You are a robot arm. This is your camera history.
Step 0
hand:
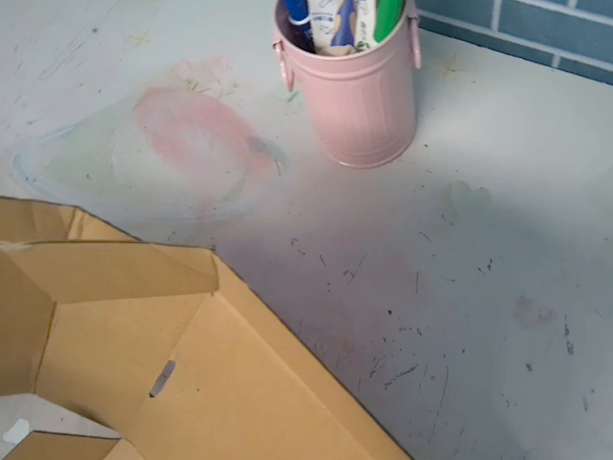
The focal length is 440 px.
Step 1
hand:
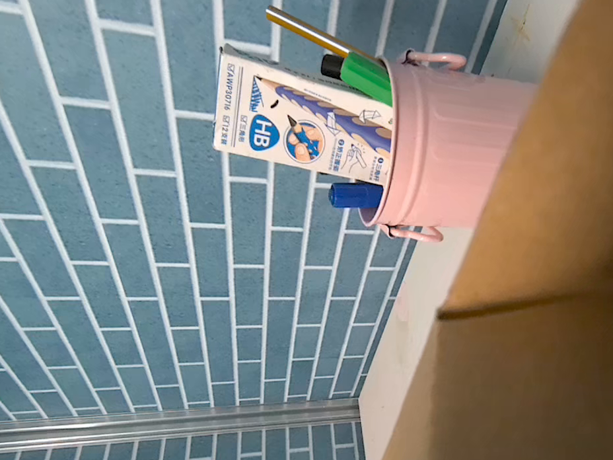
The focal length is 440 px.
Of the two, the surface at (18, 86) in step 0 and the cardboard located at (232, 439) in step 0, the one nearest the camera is the cardboard located at (232, 439) in step 0.
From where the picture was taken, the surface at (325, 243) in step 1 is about 54.5 cm away.
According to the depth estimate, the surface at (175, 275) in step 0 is 17.7 cm from the camera.
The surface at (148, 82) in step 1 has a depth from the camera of 40.5 cm.
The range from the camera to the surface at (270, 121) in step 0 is 45.4 cm.
